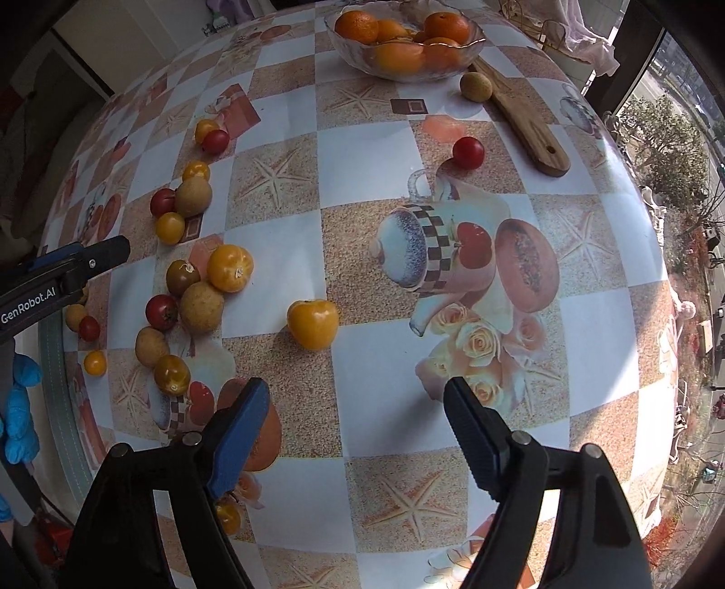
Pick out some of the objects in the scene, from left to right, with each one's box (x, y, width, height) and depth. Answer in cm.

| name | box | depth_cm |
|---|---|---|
| small brown potato | [135, 327, 35, 41] | 12.9 |
| red cherry tomato | [145, 294, 33, 37] | 13.4 |
| red cherry tomato | [150, 188, 25, 30] | 14.8 |
| small brown potato | [179, 281, 45, 53] | 12.5 |
| yellow tomato | [182, 160, 28, 21] | 15.0 |
| yellow tomato | [194, 119, 25, 26] | 15.6 |
| red cherry tomato | [202, 129, 28, 26] | 15.7 |
| yellow tomato | [207, 244, 47, 49] | 12.9 |
| yellow tomato | [287, 299, 52, 51] | 11.8 |
| red cherry tomato | [453, 136, 32, 34] | 12.9 |
| wooden cutting board | [469, 57, 101, 120] | 13.2 |

